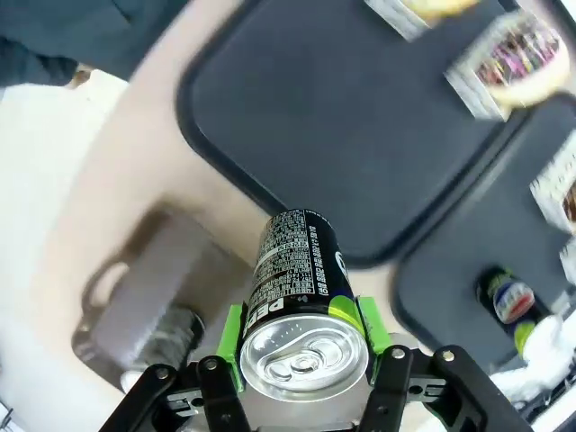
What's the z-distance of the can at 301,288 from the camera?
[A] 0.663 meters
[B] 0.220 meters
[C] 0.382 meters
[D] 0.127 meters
[D]
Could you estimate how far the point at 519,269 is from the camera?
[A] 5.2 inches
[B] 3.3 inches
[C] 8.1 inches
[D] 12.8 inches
[D]
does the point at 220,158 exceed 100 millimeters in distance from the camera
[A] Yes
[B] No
[A]
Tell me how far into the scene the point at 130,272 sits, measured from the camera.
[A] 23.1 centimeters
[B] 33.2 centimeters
[B]
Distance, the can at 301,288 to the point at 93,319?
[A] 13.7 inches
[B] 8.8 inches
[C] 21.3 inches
[A]
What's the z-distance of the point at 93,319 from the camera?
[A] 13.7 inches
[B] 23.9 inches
[A]
